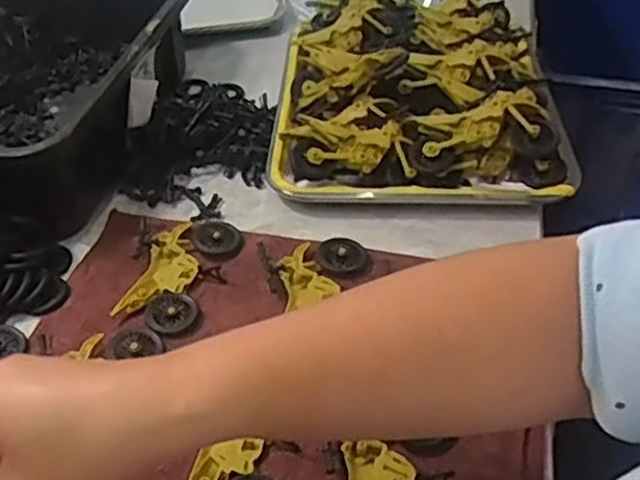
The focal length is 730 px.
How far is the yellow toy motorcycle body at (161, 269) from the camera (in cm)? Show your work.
Opposite edges: (188, 220), (134, 313)
Actual span ≈ 8.1 cm
Span in pixels = √((188 - 134)² + (313 - 220)²) = 108 px
Depth = focal length · actual span / span in pixels = 730 · 8.1 / 108 = 54.8 cm
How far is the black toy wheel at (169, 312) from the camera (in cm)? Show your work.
Opposite edges: (144, 315), (201, 315)
Actual span ≈ 4.0 cm
Span in pixels = 201 - 144 = 57 px
Depth = focal length · actual span / span in pixels = 730 · 4.0 / 57 = 51.2 cm
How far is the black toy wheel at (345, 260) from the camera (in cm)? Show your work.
Opposite edges: (314, 257), (369, 257)
Actual span ≈ 4.2 cm
Span in pixels = 369 - 314 = 55 px
Depth = focal length · actual span / span in pixels = 730 · 4.2 / 55 = 55.7 cm
